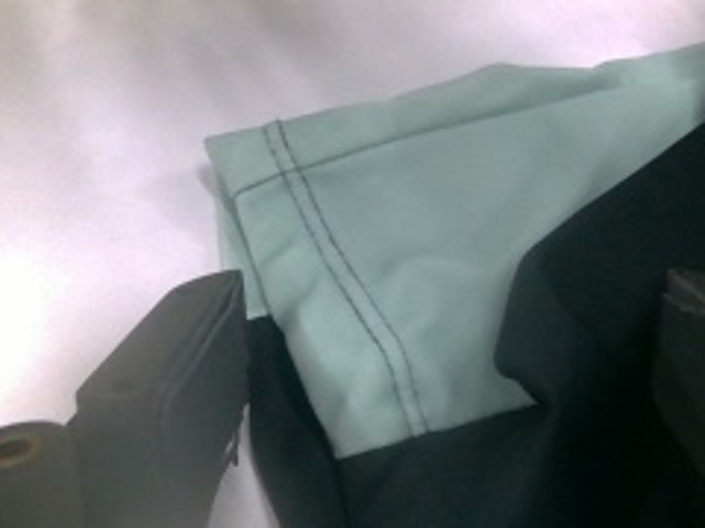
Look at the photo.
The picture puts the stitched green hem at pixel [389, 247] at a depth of 4.0 in.
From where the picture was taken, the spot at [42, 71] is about 6.3 in away.
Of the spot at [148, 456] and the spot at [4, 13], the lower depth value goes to the spot at [148, 456].
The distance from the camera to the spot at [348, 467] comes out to 3.3 in.
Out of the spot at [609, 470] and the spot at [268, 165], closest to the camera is the spot at [609, 470].
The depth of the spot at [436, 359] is 3.6 in.
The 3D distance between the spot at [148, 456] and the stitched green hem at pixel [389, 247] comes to 2.0 in.
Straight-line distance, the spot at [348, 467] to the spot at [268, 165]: 2.2 in.
